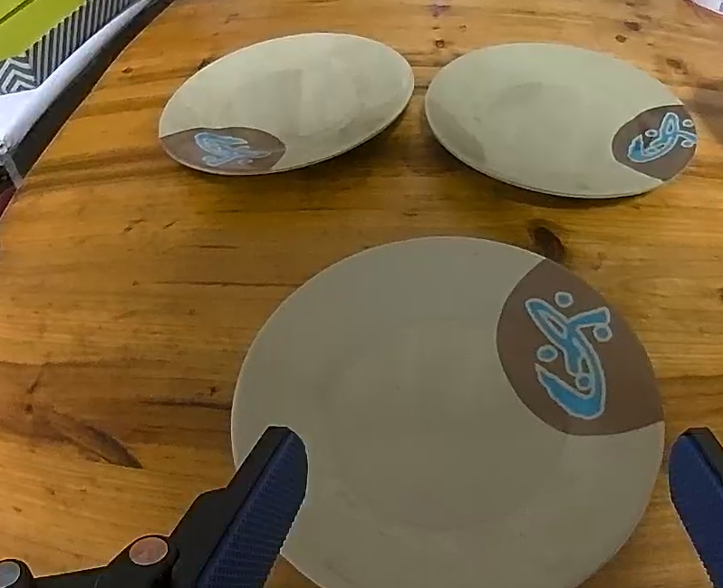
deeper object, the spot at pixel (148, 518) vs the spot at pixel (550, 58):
The spot at pixel (550, 58).
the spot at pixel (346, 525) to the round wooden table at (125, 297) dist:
15 centimeters.
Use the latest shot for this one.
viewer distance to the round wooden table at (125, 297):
25 centimeters.
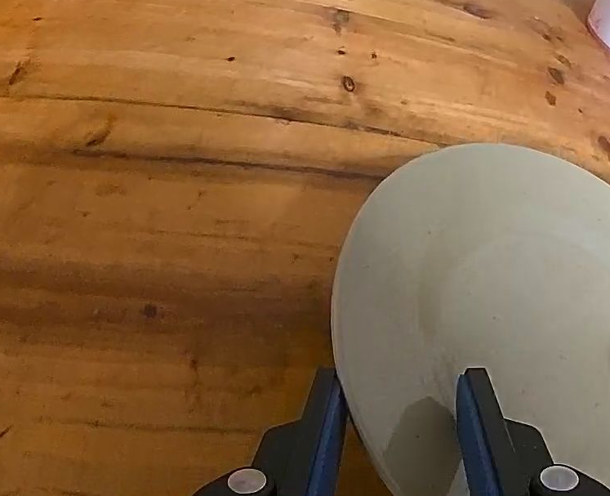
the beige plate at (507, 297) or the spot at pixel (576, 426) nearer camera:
The spot at pixel (576, 426).
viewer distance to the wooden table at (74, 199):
19 centimeters.
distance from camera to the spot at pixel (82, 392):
15 centimeters.
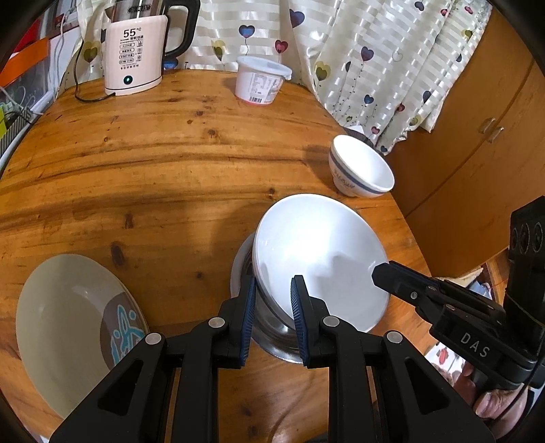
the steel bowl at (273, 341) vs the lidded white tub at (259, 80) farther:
The lidded white tub.
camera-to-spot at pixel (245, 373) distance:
15 centimeters.
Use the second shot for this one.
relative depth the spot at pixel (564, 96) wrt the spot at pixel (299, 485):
22 centimeters.
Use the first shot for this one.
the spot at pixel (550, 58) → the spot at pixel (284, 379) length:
26 centimeters.
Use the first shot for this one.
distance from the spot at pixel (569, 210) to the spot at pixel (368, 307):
11 centimeters.
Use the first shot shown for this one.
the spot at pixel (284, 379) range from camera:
20 centimeters.
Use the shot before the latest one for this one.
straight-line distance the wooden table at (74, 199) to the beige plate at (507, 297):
17 centimeters.
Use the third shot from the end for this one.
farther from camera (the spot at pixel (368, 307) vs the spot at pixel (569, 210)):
The spot at pixel (569, 210).
